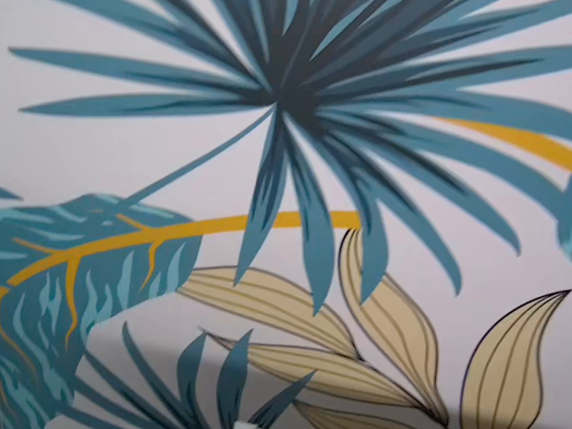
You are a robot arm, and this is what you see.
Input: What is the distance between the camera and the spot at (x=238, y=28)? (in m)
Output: 0.392
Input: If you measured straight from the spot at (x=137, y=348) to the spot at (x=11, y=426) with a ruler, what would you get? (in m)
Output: 0.221
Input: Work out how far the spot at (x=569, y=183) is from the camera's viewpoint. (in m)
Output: 0.454
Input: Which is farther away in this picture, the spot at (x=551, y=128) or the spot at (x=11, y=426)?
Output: spot at (x=11, y=426)
